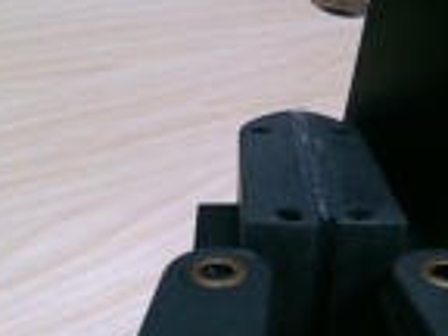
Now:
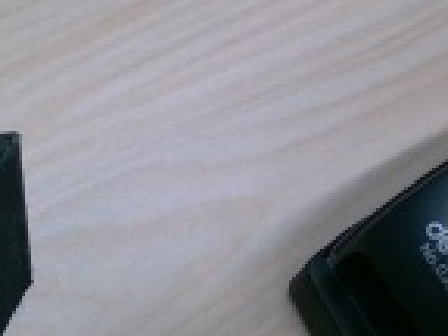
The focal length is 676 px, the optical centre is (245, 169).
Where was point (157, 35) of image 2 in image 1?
hidden
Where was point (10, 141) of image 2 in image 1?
on the gripper
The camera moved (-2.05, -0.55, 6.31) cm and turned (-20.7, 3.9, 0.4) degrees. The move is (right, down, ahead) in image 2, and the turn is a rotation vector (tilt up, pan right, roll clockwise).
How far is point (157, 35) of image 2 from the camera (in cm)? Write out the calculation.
In image 1: hidden, so can't triangulate
Depth by eye ≈ 23.0 cm
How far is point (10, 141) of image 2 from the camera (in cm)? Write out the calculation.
In image 1: it moves with the camera, so can't triangulate
Depth by eye ≈ 9.8 cm
